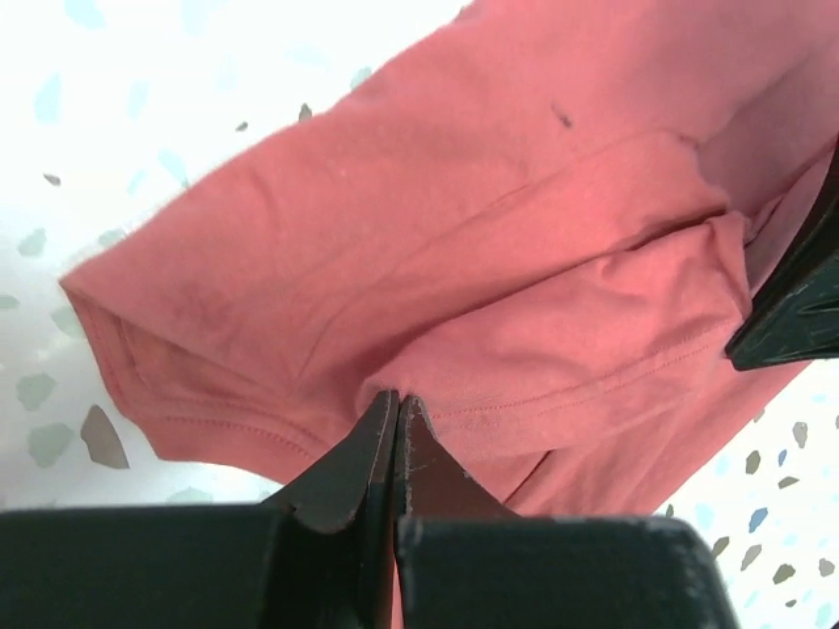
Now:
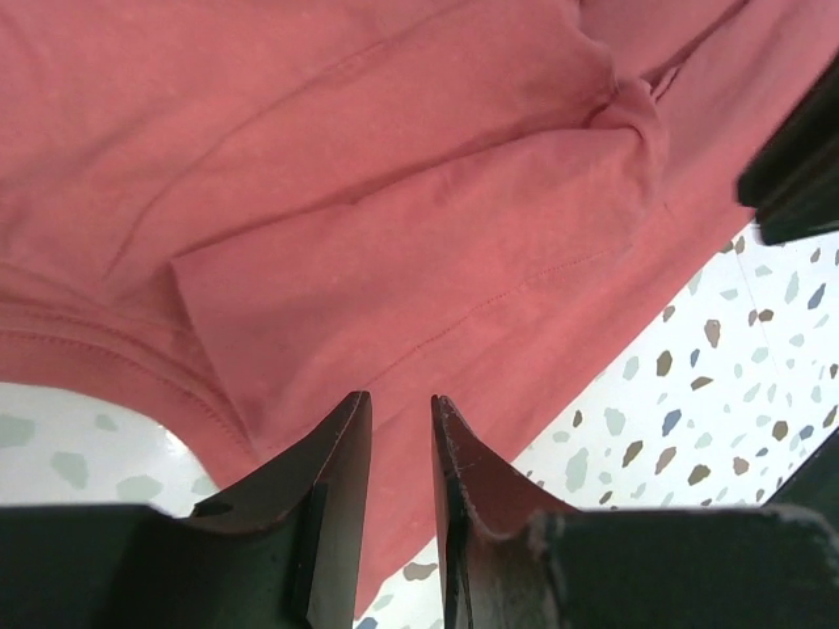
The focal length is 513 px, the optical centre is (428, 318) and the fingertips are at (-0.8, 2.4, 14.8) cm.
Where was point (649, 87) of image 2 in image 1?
[744, 217]
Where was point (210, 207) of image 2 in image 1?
[379, 319]
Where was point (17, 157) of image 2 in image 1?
[247, 284]
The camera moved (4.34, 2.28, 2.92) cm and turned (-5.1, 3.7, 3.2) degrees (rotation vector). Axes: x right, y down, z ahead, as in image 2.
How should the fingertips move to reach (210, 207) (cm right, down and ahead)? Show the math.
In image 1: (379, 319)
Lens distortion: small
Corrected for the turn = (379, 319) rotated by (5.1, -3.7, -3.2) degrees = (344, 277)
Disparity in x = 344 - 210 = 134 px
Pixels from centre = 344 - 428 = -84 px
Depth = (focal length * move right - pixels from centre * move ahead) / disparity = (513 * 4.34 - (-84) * 2.92) / 134 = (2226.42 - (-245.28)) / 134 = 2471.7 / 134 = 18.4 cm
Right of the camera = (x - centre x) * depth / focal length = (210 - 428) * 18.4 / 513 = -7.8 cm
Down from the camera = (y - centre y) * depth / focal length = (207 - 318) * 18.4 / 513 = -4.0 cm
From the fingertips = (right, down, depth) - fingertips = (-7.8, -4.0, 18.4) - (-0.8, 2.4, 14.8) = (-7.0, -6.4, 3.6) cm
Would the fingertips close on that exact spot? no
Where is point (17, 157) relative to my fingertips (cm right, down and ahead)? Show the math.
In image 1: (247, 284)
Lens distortion: small
Corrected for the turn = (247, 284) rotated by (5.1, -3.7, -3.2) degrees = (204, 248)
Disparity in x = 204 - 17 = 187 px
Pixels from centre = 204 - 428 = -224 px
Depth = (focal length * move right - pixels from centre * move ahead) / disparity = (513 * 4.34 - (-224) * 2.92) / 187 = (2226.42 - (-654.08)) / 187 = 2880.5 / 187 = 15.4 cm
Right of the camera ≈ -12.5 cm
Down from the camera ≈ -4.9 cm
From the fingertips = (right, down, depth) - fingertips = (-12.5, -4.9, 15.4) - (-0.8, 2.4, 14.8) = (-11.7, -7.3, 0.6) cm
Would the fingertips close on that exact spot? no
